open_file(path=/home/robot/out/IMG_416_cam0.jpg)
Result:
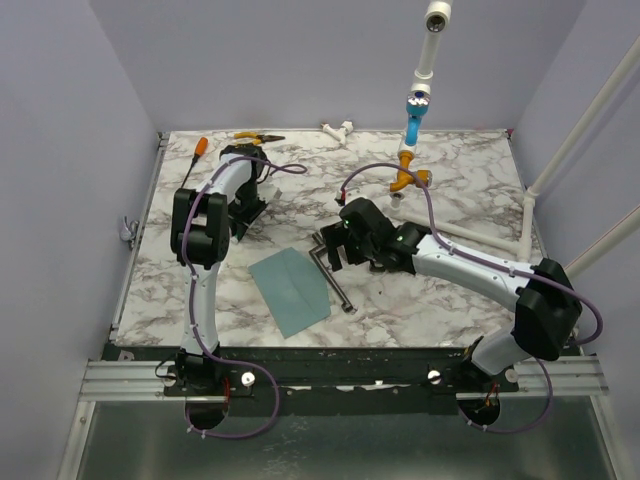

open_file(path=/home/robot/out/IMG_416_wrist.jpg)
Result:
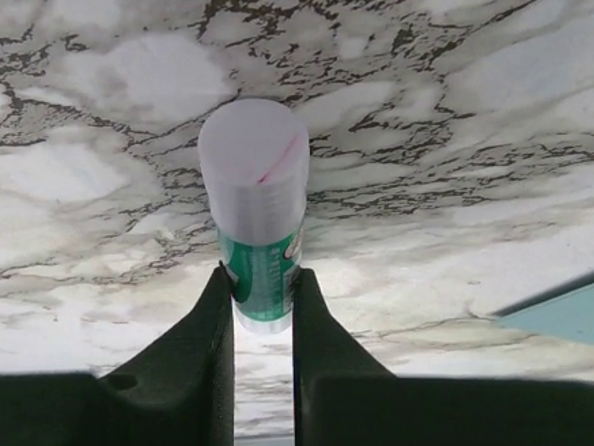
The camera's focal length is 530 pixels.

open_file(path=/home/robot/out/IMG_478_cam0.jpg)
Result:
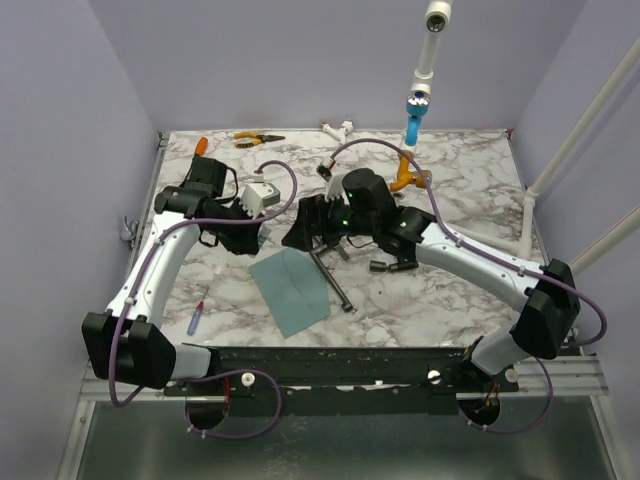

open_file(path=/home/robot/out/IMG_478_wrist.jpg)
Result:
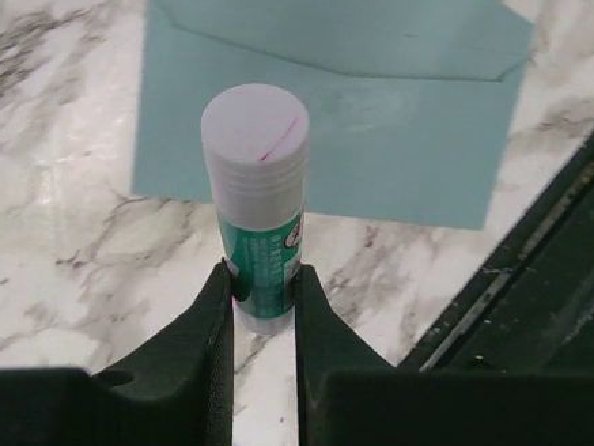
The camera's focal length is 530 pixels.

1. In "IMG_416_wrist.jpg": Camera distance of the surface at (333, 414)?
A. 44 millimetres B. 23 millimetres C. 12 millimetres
A.
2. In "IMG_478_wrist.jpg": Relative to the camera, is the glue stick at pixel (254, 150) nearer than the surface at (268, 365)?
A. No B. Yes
B.
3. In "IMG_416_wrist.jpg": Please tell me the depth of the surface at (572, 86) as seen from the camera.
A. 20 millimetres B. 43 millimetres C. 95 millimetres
C.
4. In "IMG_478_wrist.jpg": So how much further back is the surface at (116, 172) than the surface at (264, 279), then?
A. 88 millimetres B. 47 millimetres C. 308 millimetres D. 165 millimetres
D.
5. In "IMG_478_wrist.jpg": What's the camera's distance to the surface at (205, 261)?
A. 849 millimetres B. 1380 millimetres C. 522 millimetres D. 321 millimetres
D.
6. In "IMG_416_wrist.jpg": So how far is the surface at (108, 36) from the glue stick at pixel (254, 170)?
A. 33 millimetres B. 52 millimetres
A.
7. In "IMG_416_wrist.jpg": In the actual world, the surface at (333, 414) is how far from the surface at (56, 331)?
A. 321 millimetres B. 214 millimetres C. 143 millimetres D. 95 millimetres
B.
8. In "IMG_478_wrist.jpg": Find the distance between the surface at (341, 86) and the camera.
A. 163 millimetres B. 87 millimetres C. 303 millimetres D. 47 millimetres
C.
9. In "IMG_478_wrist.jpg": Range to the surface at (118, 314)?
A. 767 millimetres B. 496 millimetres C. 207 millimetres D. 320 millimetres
D.
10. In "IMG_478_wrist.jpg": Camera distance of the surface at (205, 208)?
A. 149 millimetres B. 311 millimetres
B.
